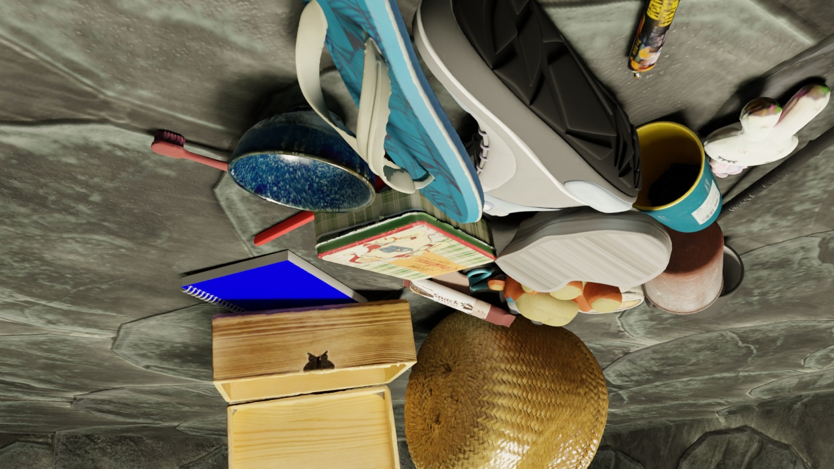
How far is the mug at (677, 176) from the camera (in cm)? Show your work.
Edges: (678, 123), (678, 231)
True span across the line of sight ≈ 9.8 cm
Apparent span = 231 - 123 = 108 px
Focal length ≈ 600 px
Depth = focal length * true span / apparent span = 600 * 9.8 / 108 = 54.4 cm
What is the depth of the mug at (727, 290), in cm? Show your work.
Edges: (648, 307), (736, 251)
True span across the line of sight ≈ 13.4 cm
Apparent span = sqrt((736 - 648)^2 + (307 - 251)^2) = 104 px
Depth = focal length * true span / apparent span = 600 * 13.4 / 104 = 77.3 cm
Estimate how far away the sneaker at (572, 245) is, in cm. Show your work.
Edges: (498, 253), (671, 248)
True span across the line of sight ≈ 16.7 cm
Apparent span = sqrt((671 - 498)^2 + (253 - 248)^2) = 173 px
Depth = focal length * true span / apparent span = 600 * 16.7 / 173 = 57.9 cm
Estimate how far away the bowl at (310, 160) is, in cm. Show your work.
Edges: (229, 174), (374, 174)
True span across the line of sight ≈ 11.4 cm
Apparent span = 374 - 229 = 145 px
Depth = focal length * true span / apparent span = 600 * 11.4 / 145 = 47.2 cm
